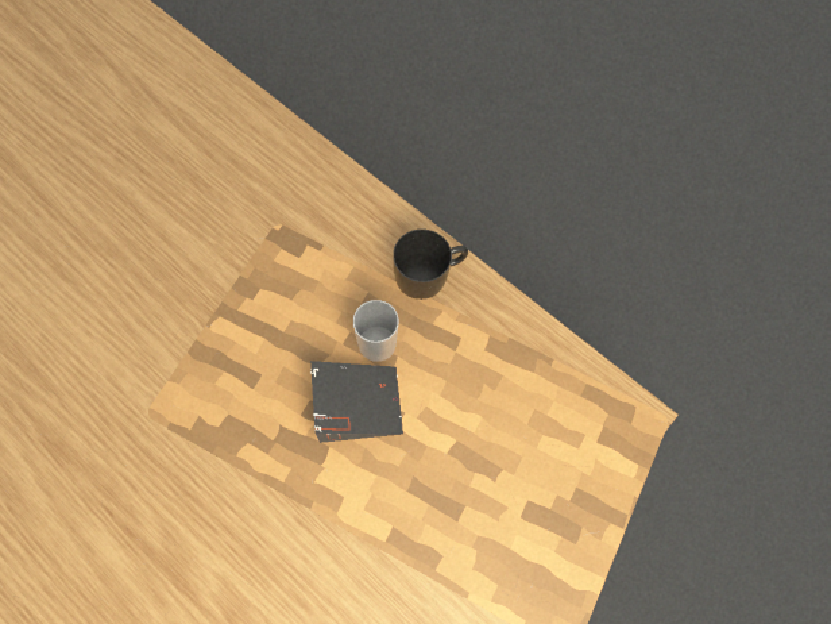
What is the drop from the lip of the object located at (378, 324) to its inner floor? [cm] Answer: 8.6
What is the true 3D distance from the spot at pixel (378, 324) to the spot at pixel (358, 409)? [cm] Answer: 13.6
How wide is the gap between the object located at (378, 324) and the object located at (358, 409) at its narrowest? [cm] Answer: 1.0
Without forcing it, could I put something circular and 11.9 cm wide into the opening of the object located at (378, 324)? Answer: nope
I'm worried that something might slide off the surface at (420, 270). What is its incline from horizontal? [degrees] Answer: 0
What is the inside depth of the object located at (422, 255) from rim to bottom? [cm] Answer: 6.9
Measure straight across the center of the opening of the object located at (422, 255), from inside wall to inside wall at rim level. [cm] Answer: 8.0
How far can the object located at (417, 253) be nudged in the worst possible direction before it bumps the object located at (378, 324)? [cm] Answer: 5.3
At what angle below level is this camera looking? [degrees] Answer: 68
